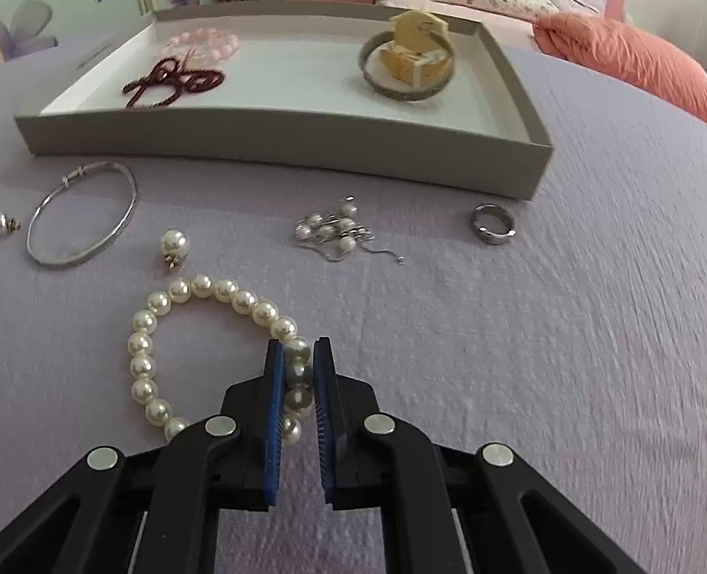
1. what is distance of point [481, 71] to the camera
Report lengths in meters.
0.262
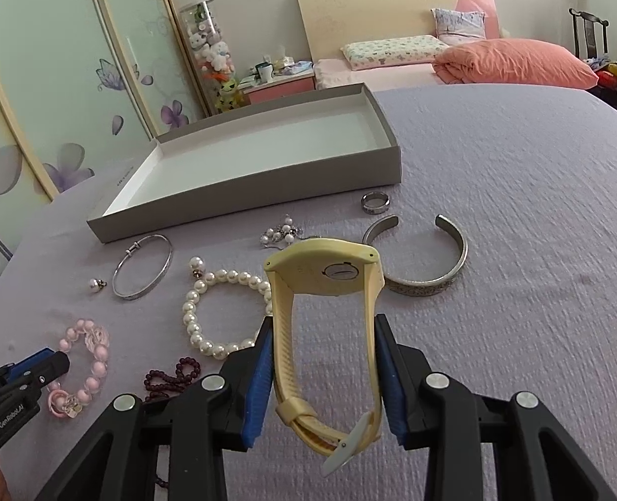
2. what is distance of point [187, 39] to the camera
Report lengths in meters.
1.670
